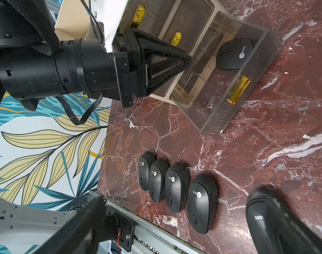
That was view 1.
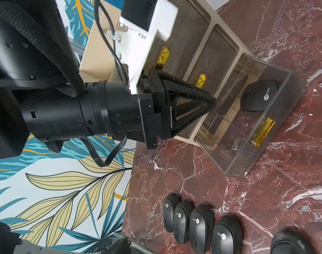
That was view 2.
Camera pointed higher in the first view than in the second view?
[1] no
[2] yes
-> [1]
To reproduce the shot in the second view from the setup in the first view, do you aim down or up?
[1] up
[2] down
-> [1]
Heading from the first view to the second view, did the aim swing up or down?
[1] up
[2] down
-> [1]
